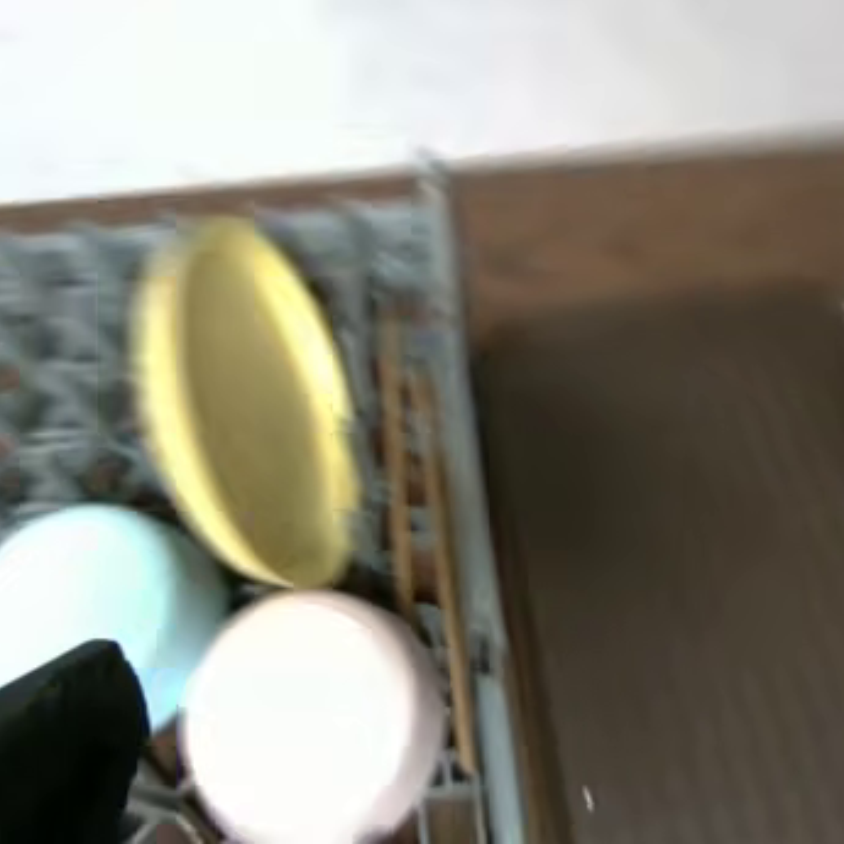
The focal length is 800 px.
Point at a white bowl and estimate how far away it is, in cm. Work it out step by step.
Pixel: (314, 713)
Edge pixels: (182, 718), (444, 718)
Apparent size = 444 - 182 = 262 px
True size ~ 11.1 cm
Depth = focal length * true size / apparent size = 800 * 11.1 / 262 = 33.9 cm
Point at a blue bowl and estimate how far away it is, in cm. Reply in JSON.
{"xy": [74, 612], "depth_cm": 35.1}
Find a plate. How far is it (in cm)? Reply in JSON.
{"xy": [248, 404], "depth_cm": 41.0}
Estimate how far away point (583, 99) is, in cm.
60.3
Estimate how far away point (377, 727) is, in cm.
33.0
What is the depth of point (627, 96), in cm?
60.7
